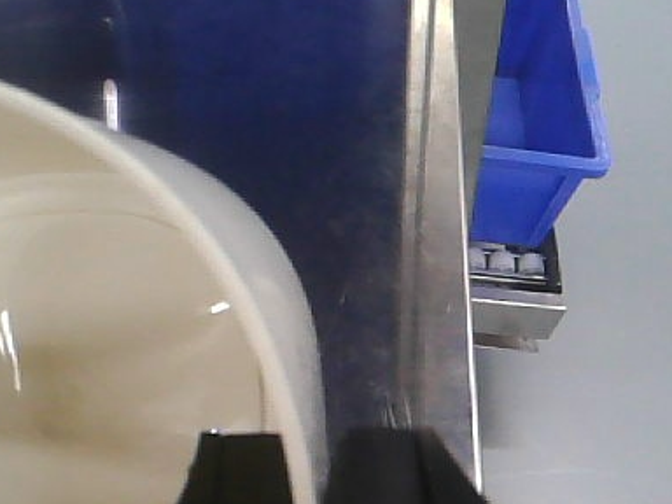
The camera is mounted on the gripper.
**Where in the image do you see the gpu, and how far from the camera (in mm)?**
not in view

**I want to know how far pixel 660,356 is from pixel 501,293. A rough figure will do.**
roughly 360 millimetres

